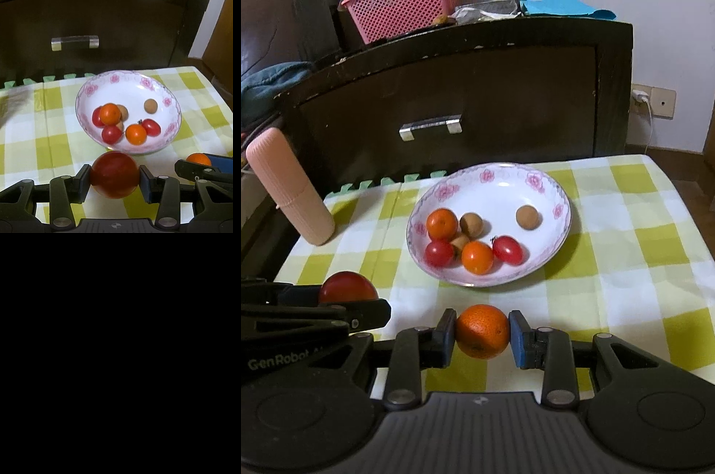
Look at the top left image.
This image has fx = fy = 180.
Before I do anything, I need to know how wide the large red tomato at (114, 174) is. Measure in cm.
3.8

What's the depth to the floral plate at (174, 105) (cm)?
31.4

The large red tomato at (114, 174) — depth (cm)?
12.9

